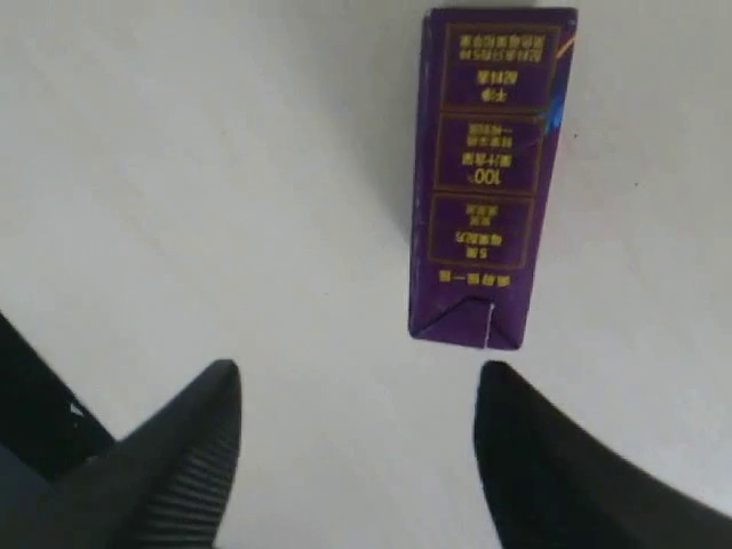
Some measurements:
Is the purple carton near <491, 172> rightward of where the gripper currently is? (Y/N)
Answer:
Y
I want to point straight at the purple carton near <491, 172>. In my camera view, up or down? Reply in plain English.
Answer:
For the fingers to point right at the purple carton near <491, 172>, the wrist-cam view says move up.
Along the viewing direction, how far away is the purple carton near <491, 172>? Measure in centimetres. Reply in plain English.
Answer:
In camera coordinates, the purple carton near <491, 172> has a depth of 13.9 cm.
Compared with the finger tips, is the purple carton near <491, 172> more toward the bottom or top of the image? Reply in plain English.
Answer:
The purple carton near <491, 172> is nearer the top of the image than the finger tips.
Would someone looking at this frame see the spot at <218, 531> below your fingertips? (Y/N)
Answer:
Y.
